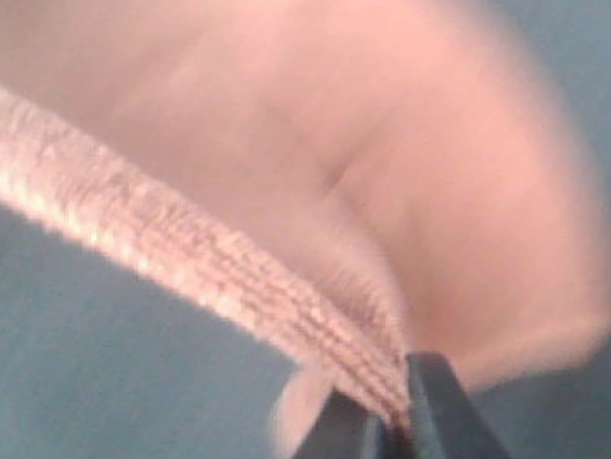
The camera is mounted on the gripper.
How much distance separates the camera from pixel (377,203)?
0.312 m
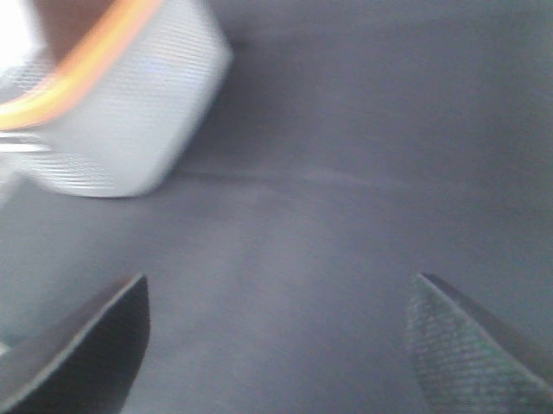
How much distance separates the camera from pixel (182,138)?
0.617 m
